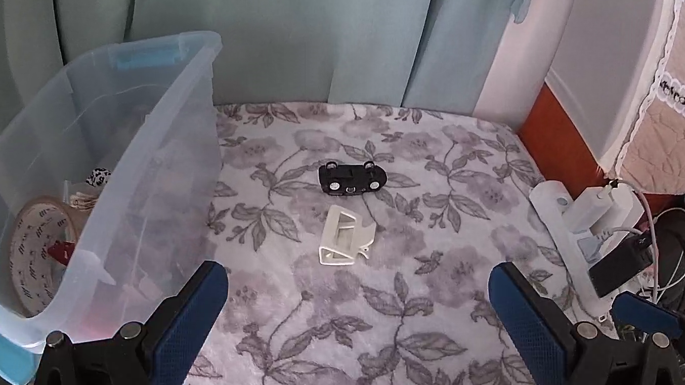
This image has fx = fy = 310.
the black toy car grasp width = 0.034 m
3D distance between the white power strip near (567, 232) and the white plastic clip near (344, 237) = 0.251 m
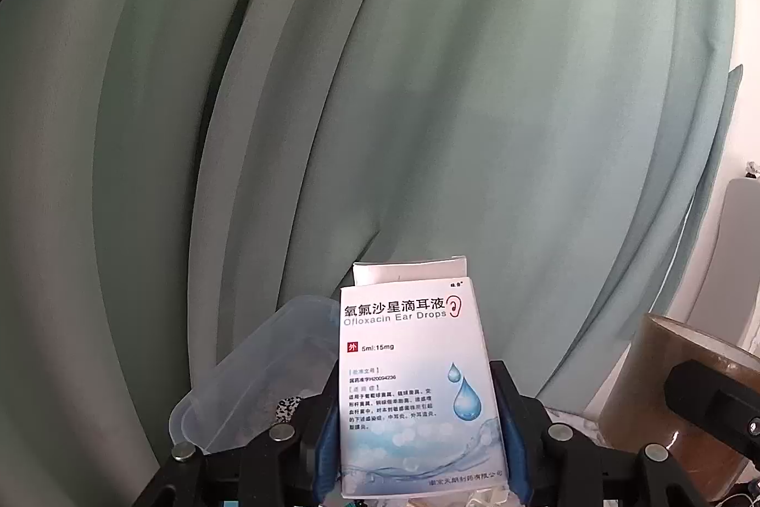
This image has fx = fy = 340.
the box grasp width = 0.045 m
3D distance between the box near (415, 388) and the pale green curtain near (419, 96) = 0.414 m
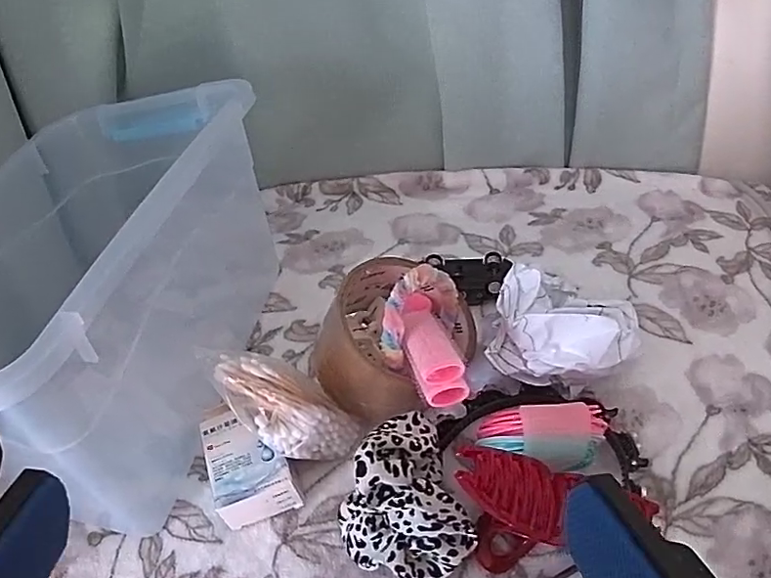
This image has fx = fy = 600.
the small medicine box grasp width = 0.040 m
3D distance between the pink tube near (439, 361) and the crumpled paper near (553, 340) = 0.063 m
